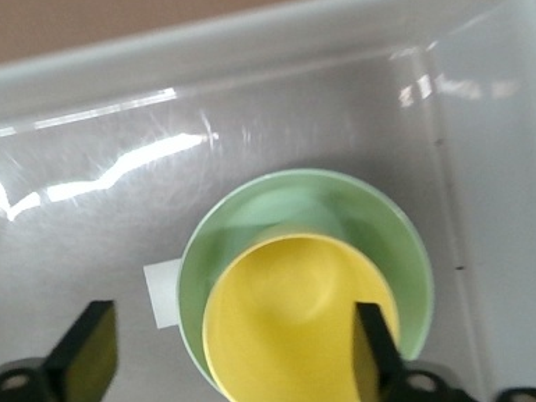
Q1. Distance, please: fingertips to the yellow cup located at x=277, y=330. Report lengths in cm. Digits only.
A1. 11.2

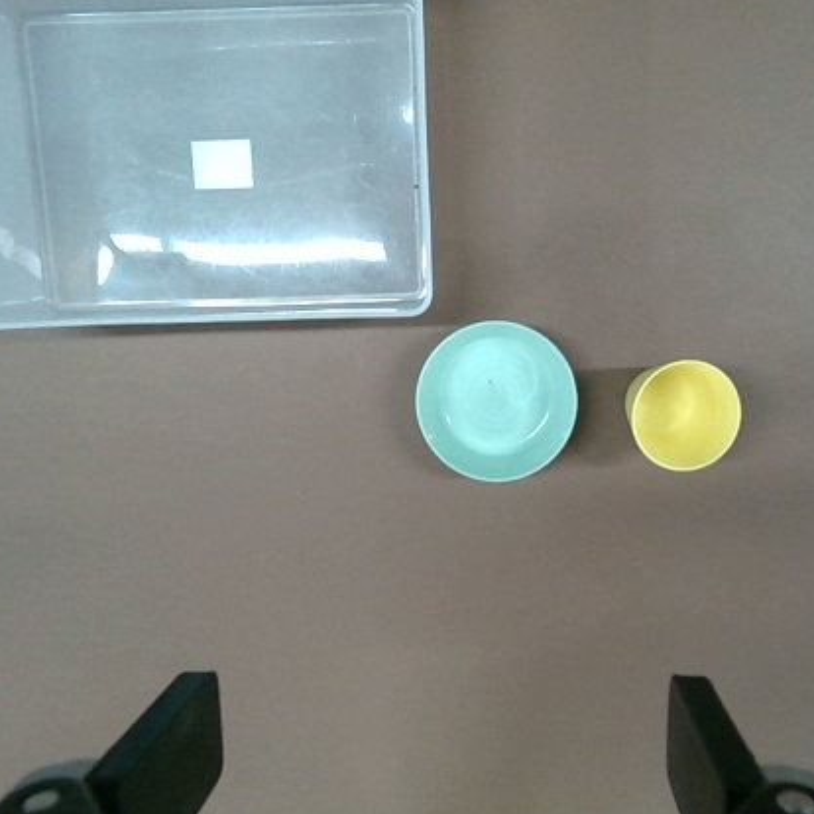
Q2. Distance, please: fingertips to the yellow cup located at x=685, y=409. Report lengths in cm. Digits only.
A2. 44.4

